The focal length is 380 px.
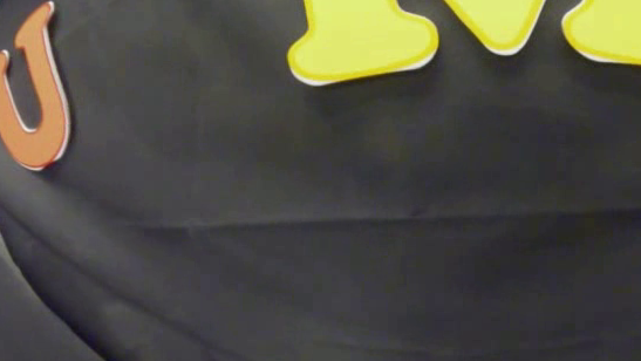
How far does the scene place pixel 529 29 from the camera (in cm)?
23.8

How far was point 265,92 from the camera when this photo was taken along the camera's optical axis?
353 mm

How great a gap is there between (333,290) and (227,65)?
0.351 meters

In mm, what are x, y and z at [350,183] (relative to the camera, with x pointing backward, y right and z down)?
(-382, 30, 3)

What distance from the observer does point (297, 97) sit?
1.138 feet

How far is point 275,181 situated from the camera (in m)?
0.410

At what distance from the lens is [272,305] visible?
0.557 m

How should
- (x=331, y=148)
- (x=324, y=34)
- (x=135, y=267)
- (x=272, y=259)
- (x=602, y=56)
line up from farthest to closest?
1. (x=135, y=267)
2. (x=272, y=259)
3. (x=331, y=148)
4. (x=324, y=34)
5. (x=602, y=56)

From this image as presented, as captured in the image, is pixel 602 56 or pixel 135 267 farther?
pixel 135 267

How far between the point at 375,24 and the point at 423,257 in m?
0.290

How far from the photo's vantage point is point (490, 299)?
1.357ft

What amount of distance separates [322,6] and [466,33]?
11.8cm

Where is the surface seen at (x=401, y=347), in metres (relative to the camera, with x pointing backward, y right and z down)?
(-0.524, 0.119, 0.296)

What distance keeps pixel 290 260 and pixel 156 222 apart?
0.718 feet

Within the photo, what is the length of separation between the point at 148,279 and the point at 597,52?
2.413 ft

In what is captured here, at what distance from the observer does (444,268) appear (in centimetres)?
40.9

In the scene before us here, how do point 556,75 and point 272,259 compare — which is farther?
point 272,259

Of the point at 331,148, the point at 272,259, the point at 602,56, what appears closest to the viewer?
the point at 602,56

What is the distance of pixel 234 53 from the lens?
1.109 ft

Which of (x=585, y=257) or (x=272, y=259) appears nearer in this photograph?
(x=585, y=257)

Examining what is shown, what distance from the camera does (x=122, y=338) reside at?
75.1cm

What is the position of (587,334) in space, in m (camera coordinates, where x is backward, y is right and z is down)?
(-0.397, 0.379, 0.240)

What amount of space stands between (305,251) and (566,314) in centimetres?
36.1
